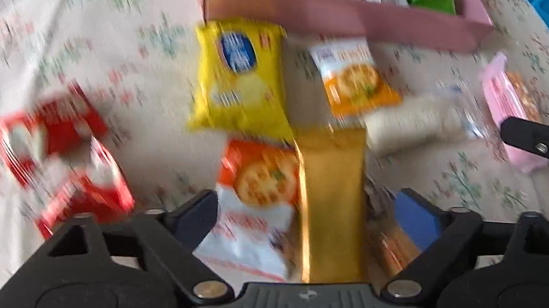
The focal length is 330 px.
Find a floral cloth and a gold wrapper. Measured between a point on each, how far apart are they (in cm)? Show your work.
Floral cloth: at (99, 5), depth ~ 22.1 cm
Gold wrapper: at (332, 202), depth ~ 16.9 cm
Difference across the image ~ 22.9 cm
Depth difference = 22.1 - 16.9 = 5.2 cm
Distance = sqrt(difference across the image**2 + depth difference**2) = sqrt(22.9**2 + 5.2**2) = 23.5 cm
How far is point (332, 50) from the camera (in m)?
0.238
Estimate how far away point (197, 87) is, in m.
0.190
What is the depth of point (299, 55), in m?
0.240
